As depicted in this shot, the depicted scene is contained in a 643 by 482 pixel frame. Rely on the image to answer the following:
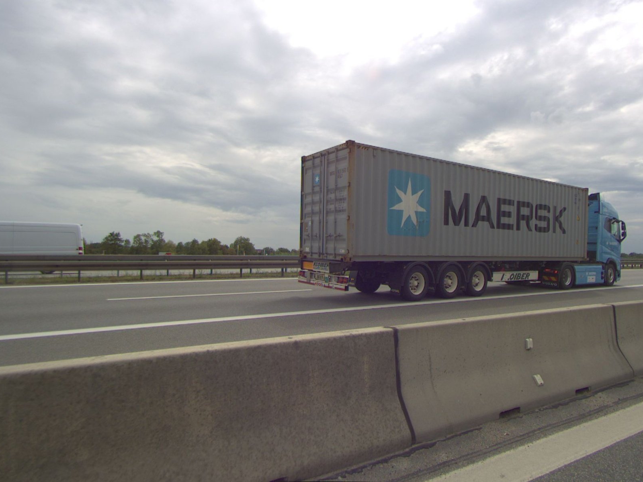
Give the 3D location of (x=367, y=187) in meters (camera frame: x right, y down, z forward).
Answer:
(1.18, -1.30, 10.06)

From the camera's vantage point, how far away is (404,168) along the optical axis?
1080 centimetres

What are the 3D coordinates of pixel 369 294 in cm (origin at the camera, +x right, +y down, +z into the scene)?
(124, 134, 1019)

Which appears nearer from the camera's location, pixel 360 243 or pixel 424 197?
pixel 360 243

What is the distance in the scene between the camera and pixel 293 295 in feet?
36.5

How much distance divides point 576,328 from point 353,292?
5.98m

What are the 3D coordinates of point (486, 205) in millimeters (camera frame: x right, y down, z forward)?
(5379, -1126, 12799)

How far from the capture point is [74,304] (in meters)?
8.80

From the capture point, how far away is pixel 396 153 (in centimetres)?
1061

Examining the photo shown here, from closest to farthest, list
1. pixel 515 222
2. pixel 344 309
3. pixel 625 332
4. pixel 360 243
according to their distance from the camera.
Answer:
pixel 625 332
pixel 344 309
pixel 360 243
pixel 515 222

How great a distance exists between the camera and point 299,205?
29.5 ft

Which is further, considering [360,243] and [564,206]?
[564,206]

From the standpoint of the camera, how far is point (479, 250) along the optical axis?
12598mm

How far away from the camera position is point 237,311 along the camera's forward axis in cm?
831

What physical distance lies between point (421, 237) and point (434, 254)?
769 mm

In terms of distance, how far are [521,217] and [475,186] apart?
8.86ft

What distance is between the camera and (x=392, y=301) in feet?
33.6

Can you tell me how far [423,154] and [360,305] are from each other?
4611mm

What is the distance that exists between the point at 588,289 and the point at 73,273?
19947mm

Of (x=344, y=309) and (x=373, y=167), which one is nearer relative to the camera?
(x=344, y=309)

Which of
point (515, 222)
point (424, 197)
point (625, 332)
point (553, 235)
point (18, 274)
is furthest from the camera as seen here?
point (18, 274)

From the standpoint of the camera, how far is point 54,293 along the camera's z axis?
10471 millimetres

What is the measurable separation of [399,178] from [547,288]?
7.95 metres
